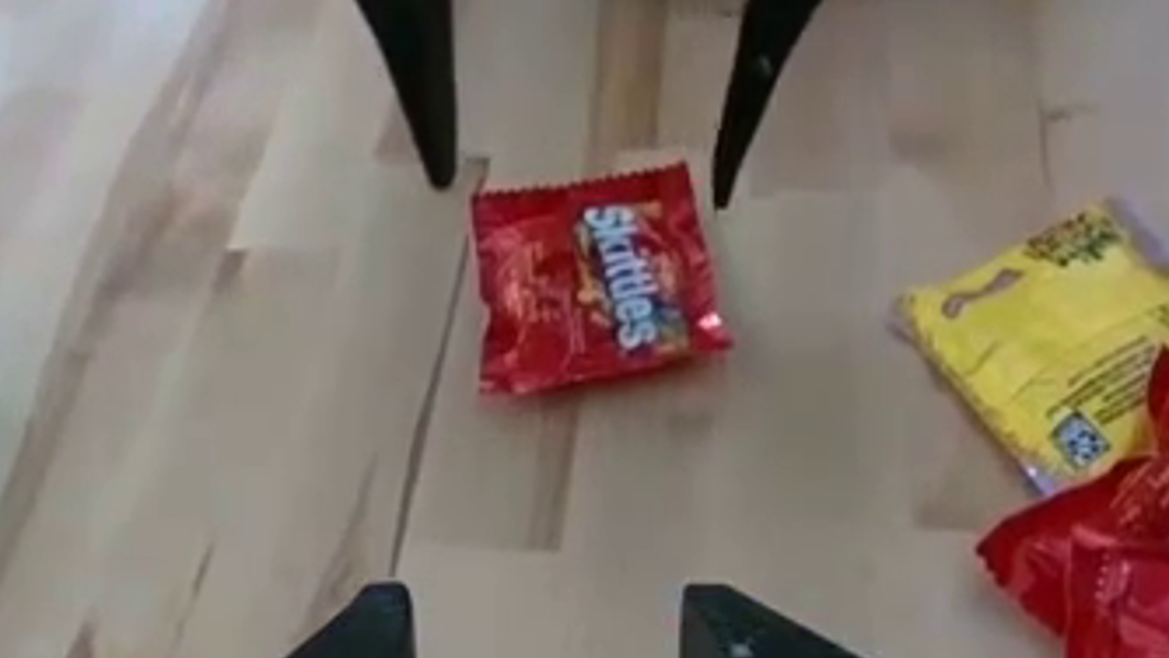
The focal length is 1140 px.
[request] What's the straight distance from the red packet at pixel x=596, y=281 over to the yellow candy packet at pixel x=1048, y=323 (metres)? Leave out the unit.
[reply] 0.120
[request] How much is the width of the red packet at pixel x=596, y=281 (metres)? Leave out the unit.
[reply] 0.065
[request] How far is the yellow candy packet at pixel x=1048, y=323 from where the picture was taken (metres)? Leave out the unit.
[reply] 0.290
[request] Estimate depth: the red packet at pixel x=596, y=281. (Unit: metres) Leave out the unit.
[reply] 0.332
